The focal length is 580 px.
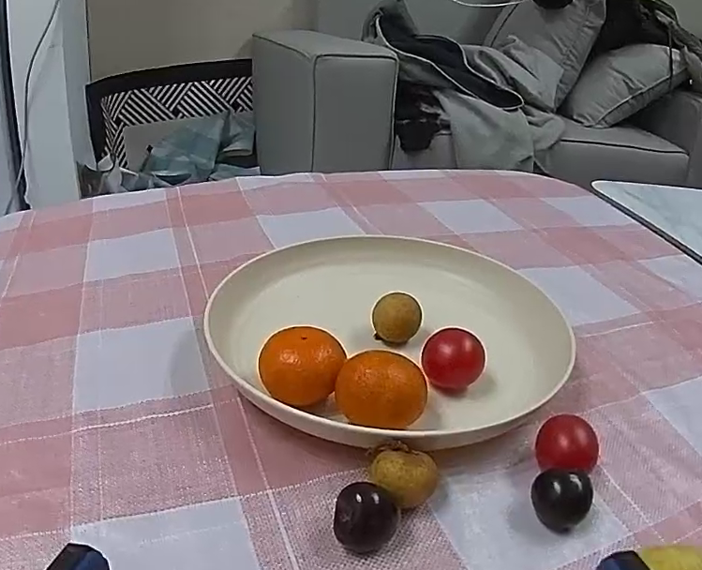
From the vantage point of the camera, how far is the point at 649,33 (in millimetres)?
1722

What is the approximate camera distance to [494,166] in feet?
5.068

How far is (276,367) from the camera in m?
0.308

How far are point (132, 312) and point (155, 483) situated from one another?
0.178 metres

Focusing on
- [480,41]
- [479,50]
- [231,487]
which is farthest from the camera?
[480,41]

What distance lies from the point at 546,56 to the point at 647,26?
0.423m

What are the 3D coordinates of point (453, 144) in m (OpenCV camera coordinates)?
(0.275, -0.389, 1.533)

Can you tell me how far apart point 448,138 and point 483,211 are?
0.967 metres

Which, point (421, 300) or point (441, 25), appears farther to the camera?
point (441, 25)

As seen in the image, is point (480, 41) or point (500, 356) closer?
point (500, 356)

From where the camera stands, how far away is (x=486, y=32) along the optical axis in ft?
6.944

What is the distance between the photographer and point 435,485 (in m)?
0.257

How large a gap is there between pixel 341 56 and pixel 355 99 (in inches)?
4.92

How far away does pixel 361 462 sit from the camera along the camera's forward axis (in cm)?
28.9

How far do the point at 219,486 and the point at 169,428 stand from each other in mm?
54

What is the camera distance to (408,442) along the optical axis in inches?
10.50

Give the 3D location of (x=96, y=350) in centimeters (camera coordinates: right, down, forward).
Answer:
(-17.5, 4.0, 36.8)

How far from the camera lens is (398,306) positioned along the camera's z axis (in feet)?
1.222

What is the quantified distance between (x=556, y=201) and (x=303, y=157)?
0.990m

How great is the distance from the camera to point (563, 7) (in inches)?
67.44

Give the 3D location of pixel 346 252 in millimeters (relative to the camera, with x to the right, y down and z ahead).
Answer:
(-4, -26, 459)

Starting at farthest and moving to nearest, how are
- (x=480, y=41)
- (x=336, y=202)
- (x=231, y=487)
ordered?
(x=480, y=41) > (x=336, y=202) > (x=231, y=487)

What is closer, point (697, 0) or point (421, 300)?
point (421, 300)
